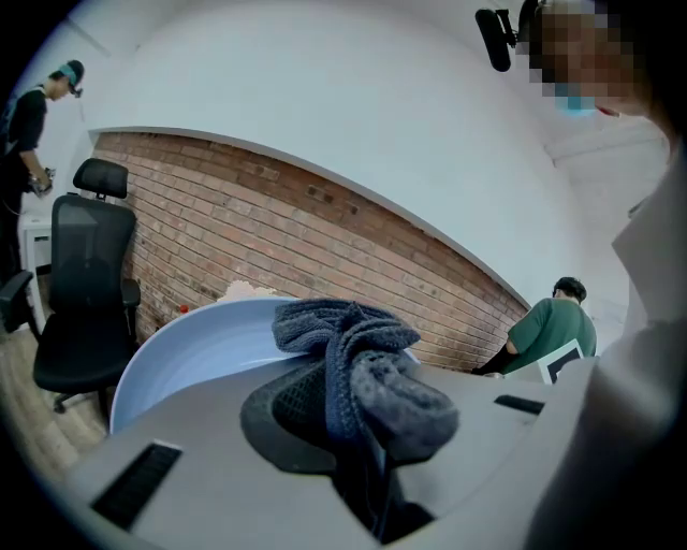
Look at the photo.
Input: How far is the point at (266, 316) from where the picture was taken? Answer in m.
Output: 0.114 m
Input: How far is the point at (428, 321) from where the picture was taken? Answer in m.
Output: 0.823 m
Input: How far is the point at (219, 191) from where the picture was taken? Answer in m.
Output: 0.580 m
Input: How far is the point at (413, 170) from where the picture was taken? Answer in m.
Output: 0.516 m
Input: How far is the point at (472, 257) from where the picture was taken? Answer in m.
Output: 0.672 m
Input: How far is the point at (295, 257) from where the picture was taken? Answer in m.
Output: 0.673 m
